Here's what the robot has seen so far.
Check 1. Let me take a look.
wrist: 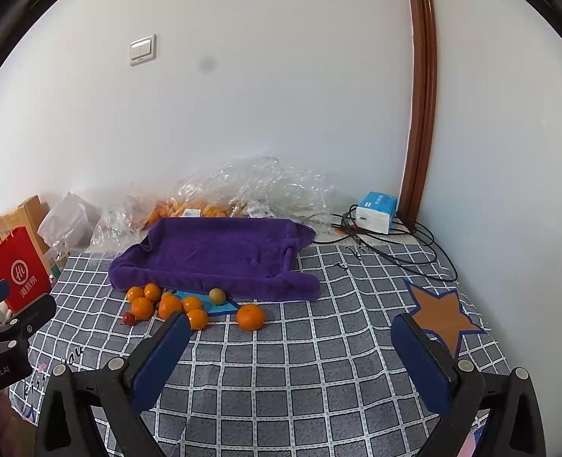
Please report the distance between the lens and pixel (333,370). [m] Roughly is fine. 0.25 meters
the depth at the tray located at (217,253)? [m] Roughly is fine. 0.47 meters
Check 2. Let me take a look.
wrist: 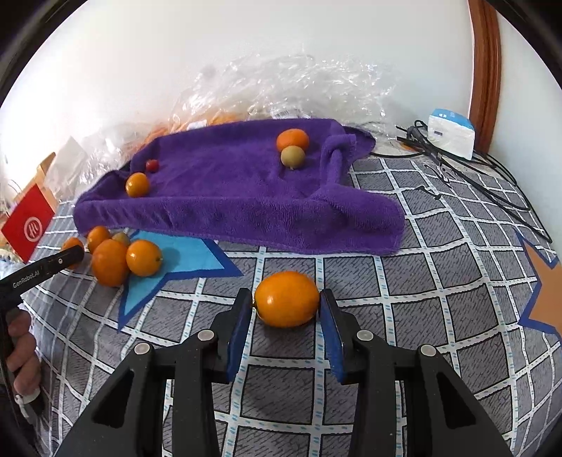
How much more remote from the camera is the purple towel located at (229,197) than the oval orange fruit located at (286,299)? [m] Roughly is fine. 0.05 meters
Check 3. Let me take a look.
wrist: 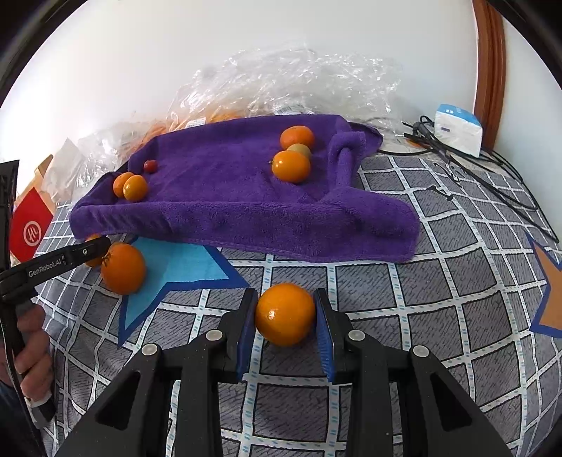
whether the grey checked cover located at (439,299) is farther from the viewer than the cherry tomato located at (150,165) No
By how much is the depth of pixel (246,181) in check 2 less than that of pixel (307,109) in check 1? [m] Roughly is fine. 0.35 meters
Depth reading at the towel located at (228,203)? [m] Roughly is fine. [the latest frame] 0.14 meters
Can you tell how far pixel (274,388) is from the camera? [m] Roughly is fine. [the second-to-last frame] 0.09 meters
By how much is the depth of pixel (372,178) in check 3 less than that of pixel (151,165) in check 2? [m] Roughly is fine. 0.07 meters
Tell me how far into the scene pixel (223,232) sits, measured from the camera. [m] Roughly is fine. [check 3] 0.15 meters
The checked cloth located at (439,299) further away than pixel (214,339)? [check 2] Yes
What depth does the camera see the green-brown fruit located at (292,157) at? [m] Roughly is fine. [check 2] 0.22 meters
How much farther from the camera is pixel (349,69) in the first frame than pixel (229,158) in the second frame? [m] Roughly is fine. 0.24 meters
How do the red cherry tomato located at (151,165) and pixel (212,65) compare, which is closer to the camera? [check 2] The red cherry tomato located at (151,165)
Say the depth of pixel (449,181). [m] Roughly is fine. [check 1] 0.49 meters
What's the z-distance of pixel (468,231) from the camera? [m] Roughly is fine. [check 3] 0.13 meters
